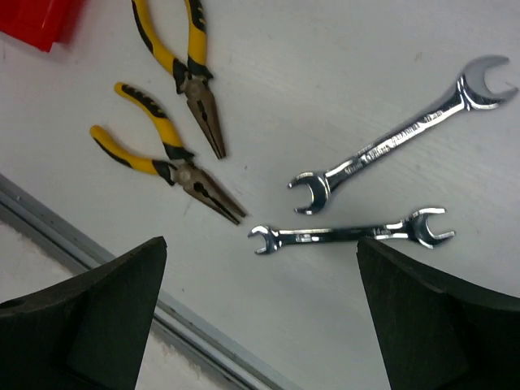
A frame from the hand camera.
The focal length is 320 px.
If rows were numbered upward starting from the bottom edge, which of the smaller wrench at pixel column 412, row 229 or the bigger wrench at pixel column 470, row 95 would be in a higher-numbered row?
the bigger wrench
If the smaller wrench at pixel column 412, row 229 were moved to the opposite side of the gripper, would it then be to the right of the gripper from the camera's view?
no
